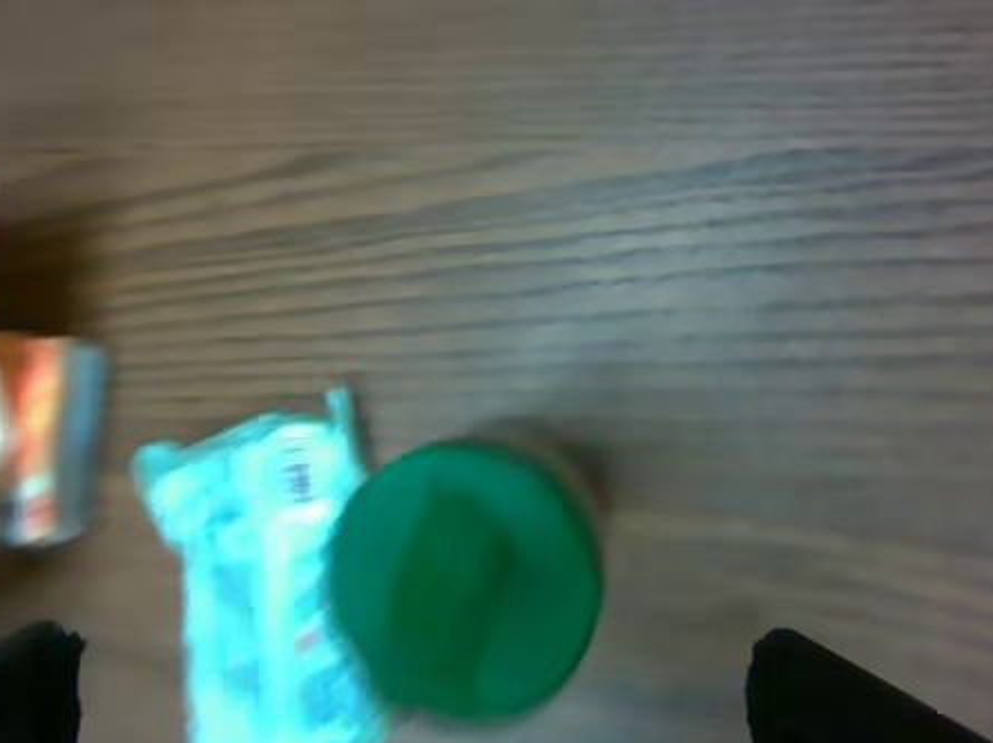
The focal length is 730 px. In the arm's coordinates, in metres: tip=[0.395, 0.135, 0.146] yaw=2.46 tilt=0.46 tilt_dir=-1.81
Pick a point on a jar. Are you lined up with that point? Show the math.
Jar: pixel (467, 581)
Spot straight below the gripper: (499, 546)
Gap right in the image ~ -0.007 m
Gap up in the image ~ -0.008 m
Image right, in the arm's axes = (cos(yaw), sin(yaw)) = (cos(2.46), sin(2.46)) = (-0.777, 0.630)
Image up, in the arm's axes = (-sin(yaw), cos(yaw)) = (-0.630, -0.777)
Move = gap right * image right + gap up * image up = -0.007 * (-0.777, 0.630) + (-0.008) * (-0.630, -0.777) = (0.010, 0.002) m
New position = tip + move = (0.395, 0.135) + (0.010, 0.002) = (0.405, 0.137) m
Distance to move = sqrt(0.010**2 + 0.002**2) = 0.010 m
Lined up (within 0.02 m)? 0.010 < 0.02, so yes
